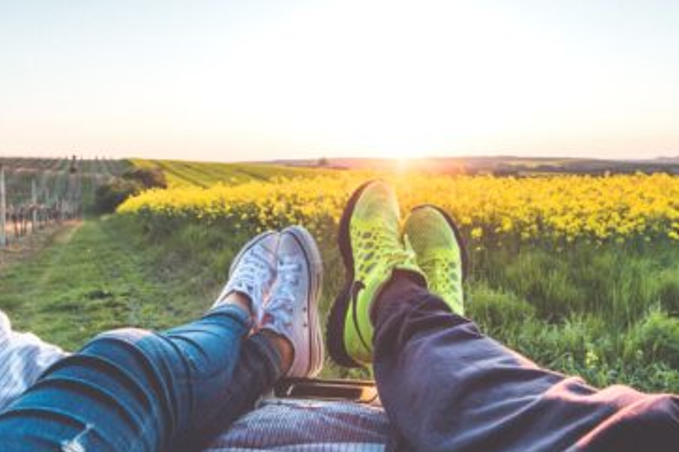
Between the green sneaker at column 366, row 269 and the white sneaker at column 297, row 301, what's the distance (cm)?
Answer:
11.7cm.
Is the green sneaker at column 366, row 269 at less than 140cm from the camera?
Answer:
Yes.
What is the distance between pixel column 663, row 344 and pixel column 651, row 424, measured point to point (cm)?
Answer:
62.0cm.
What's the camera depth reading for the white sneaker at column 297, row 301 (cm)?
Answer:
91.5cm.
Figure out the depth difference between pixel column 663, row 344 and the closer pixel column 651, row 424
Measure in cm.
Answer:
55.6cm.
